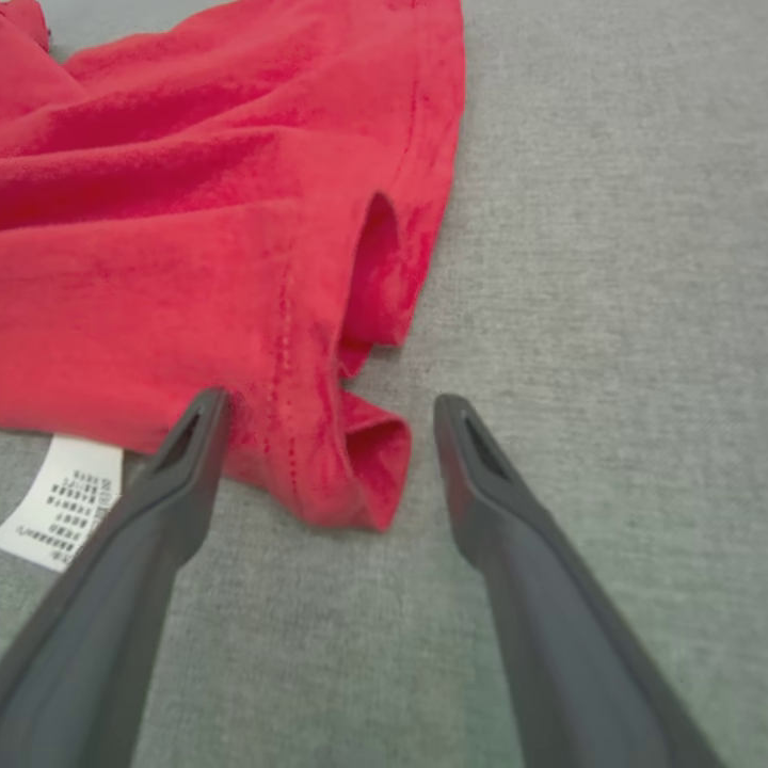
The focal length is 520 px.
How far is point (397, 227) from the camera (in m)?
0.12
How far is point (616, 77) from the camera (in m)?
0.17
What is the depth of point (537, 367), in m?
0.11
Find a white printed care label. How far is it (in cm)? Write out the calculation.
Position in the image: (68, 502)
Endpoints: (27, 561), (100, 444)
Span in the image = sqrt((100 - 27)^2 + (561 - 444)^2) = 138 px
True span: about 3.0 cm
Depth = focal length * true span / span in the image = 520 * 3.0 / 138 = 11.3 cm
